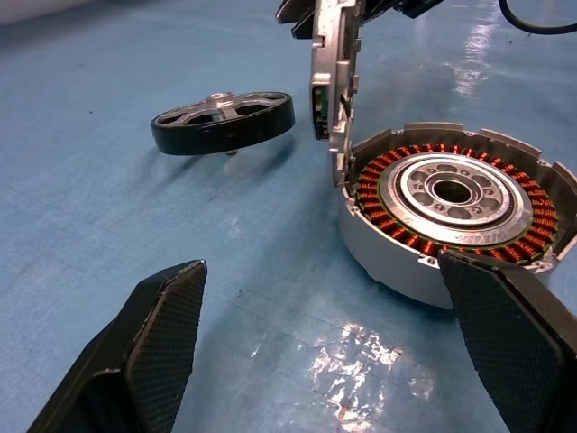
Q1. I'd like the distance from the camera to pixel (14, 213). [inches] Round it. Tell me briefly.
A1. The distance from the camera to pixel (14, 213) is 7 in.

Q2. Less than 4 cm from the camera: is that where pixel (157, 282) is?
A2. No.

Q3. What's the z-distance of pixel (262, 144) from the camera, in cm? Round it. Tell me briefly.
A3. Pixel (262, 144) has a depth from the camera of 23 cm.

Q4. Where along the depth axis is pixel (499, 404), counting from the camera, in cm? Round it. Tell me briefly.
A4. Relative to the camera, pixel (499, 404) sits at a depth of 8 cm.

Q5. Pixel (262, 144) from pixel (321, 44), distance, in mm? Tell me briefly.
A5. Measured in 3D, the distance from pixel (262, 144) to pixel (321, 44) is 121 mm.

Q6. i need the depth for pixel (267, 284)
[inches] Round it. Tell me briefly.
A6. The range from the camera to pixel (267, 284) is 6 in.

